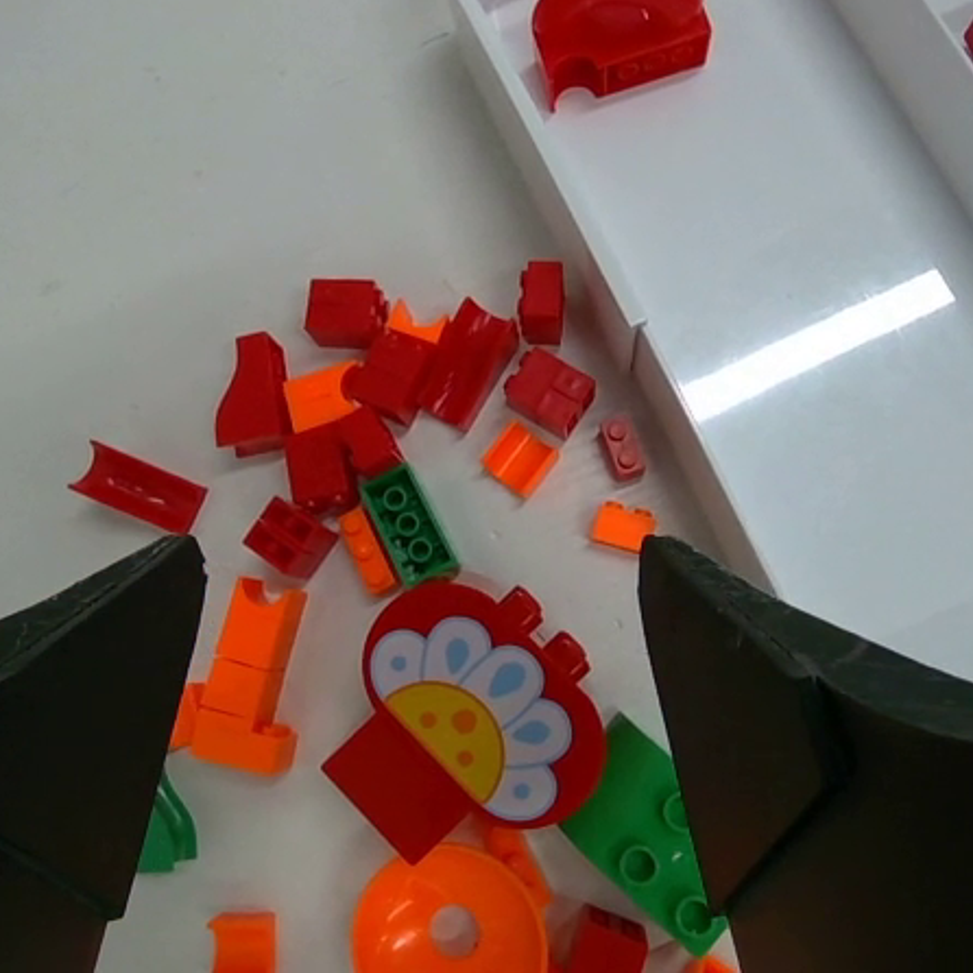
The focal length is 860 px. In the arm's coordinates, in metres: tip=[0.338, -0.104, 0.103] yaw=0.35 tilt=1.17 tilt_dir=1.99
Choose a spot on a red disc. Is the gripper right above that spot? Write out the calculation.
Red disc: at (476, 716)
Going straight down, the gripper lands at: (459, 590)
Gap right in the picture ≈ 0.004 m
Gap up in the picture ≈ -0.028 m
Picture right, in the arm's axes = (cos(yaw), sin(yaw)) = (cos(0.35), sin(0.35)) = (0.939, 0.343)
Picture up, in the arm's axes = (-sin(yaw), cos(yaw)) = (-0.343, 0.939)
Move = gap right × picture right + gap up × picture up = 0.004 × (0.939, 0.343) + (-0.028) × (-0.343, 0.939) = (0.013, -0.025) m
New position = tip + move = (0.338, -0.104) + (0.013, -0.025) = (0.351, -0.129) m
Distance to move = √(0.013² + (-0.025)²) = 0.028 m
Lined up (within 0.02 m)? 0.028 ≥ 0.02, so no
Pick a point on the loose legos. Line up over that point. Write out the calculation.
Loose legos: at (395, 417)
Going straight down, the gripper lands at: (459, 590)
Gap right in the picture ≈ -0.021 m
Gap up in the picture ≈ 0.052 m
Picture right, in the arm's axes = (cos(yaw), sin(yaw)) = (cos(0.35), sin(0.35)) = (0.939, 0.343)
Picture up, in the arm's axes = (-sin(yaw), cos(yaw)) = (-0.343, 0.939)
Move = gap right × picture right + gap up × picture up = -0.021 × (0.939, 0.343) + 0.052 × (-0.343, 0.939) = (-0.038, 0.042) m
New position = tip + move = (0.338, -0.104) + (-0.038, 0.042) = (0.300, -0.062) m
Distance to move = √((-0.038)² + 0.042²) = 0.057 m
Lined up already (within 0.02 m)? 0.057 ≥ 0.02, so no
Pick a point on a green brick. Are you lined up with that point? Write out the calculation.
Green brick: at (409, 520)
Going straight down, the gripper lands at: (459, 590)
Gap right in the picture ≈ -0.018 m
Gap up in the picture ≈ 0.024 m
Picture right, in the arm's axes = (cos(yaw), sin(yaw)) = (cos(0.35), sin(0.35)) = (0.939, 0.343)
Picture up, in the arm's axes = (-sin(yaw), cos(yaw)) = (-0.343, 0.939)
Move = gap right × picture right + gap up × picture up = -0.018 × (0.939, 0.343) + 0.024 × (-0.343, 0.939) = (-0.025, 0.016) m
New position = tip + move = (0.338, -0.104) + (-0.025, 0.016) = (0.313, -0.088) m
Distance to move = √((-0.025)² + 0.016²) = 0.030 m
Lined up (within 0.02 m)? 0.030 ≥ 0.02, so no
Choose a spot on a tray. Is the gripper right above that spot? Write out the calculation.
Tray: at (614, 323)
Going straight down, the gripper lands at: (459, 590)
Gap right in the picture ≈ 0.040 m
Gap up in the picture ≈ 0.068 m
Picture right, in the arm's axes = (cos(yaw), sin(yaw)) = (cos(0.35), sin(0.35)) = (0.939, 0.343)
Picture up, in the arm's axes = (-sin(yaw), cos(yaw)) = (-0.343, 0.939)
Move = gap right × picture right + gap up × picture up = 0.040 × (0.939, 0.343) + 0.068 × (-0.343, 0.939) = (0.014, 0.078) m
New position = tip + move = (0.338, -0.104) + (0.014, 0.078) = (0.352, -0.026) m
Distance to move = √(0.014² + 0.078²) = 0.079 m
Lined up (within 0.02 m)? 0.079 ≥ 0.02, so no
